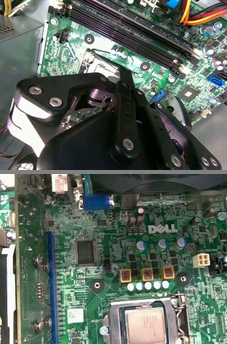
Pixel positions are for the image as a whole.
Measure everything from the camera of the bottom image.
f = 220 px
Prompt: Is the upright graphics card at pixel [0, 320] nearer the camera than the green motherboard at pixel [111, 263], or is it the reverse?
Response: Closer: the upright graphics card

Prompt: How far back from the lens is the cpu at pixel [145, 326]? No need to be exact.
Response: Somewhere near 18 cm.

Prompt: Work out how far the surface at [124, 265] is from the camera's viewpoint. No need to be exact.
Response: It's about 19 cm away.

